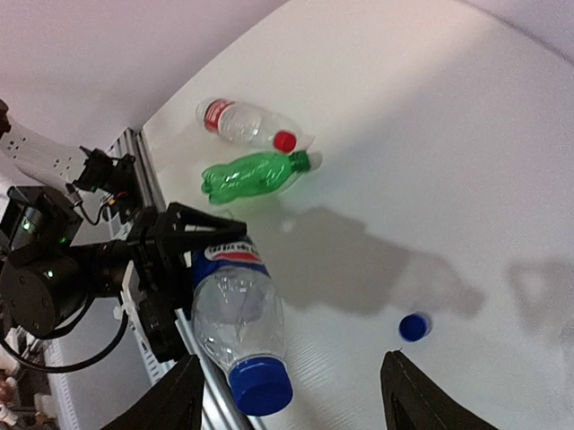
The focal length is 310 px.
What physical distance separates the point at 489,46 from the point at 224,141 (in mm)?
497

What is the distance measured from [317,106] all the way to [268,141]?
0.324 ft

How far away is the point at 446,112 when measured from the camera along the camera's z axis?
37.5 centimetres

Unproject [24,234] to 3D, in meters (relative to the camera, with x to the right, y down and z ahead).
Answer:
(-0.243, 0.019, 0.209)

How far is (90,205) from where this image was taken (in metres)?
0.702

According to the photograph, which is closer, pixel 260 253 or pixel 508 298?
pixel 508 298

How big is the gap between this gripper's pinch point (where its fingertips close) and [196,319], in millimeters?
105

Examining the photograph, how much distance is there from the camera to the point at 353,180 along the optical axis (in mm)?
402

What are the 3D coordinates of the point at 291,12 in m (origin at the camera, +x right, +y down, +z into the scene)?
(0.006, -0.481, 0.621)

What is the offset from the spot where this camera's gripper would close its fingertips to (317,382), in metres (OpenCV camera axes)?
(0.033, 0.149, 0.234)

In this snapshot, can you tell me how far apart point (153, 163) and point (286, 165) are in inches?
14.04

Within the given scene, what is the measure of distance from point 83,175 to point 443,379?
66.8 centimetres

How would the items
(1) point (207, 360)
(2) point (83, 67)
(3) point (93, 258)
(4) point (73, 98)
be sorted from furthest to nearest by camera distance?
1. (4) point (73, 98)
2. (2) point (83, 67)
3. (1) point (207, 360)
4. (3) point (93, 258)

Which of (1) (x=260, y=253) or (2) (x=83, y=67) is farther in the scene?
(2) (x=83, y=67)

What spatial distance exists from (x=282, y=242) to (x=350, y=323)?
14.4 centimetres

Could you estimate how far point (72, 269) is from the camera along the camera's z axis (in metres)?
0.212

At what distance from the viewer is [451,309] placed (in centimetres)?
29.3

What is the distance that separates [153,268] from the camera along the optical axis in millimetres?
240

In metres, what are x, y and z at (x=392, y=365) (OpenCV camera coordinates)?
(0.033, 0.047, 0.084)

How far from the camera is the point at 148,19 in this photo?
1.863 ft

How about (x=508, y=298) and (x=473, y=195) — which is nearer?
(x=508, y=298)

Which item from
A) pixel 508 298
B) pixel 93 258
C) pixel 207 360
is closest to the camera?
pixel 93 258

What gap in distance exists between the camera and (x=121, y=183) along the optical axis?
595 mm

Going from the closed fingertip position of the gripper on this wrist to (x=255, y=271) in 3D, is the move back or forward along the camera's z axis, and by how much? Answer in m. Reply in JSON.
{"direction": "forward", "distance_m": 0.113}

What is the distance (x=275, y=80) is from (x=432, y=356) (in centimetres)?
51.7

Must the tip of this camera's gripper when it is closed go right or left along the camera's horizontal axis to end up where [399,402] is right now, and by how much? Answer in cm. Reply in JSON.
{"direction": "right", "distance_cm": 3.2}

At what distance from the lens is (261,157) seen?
0.428m
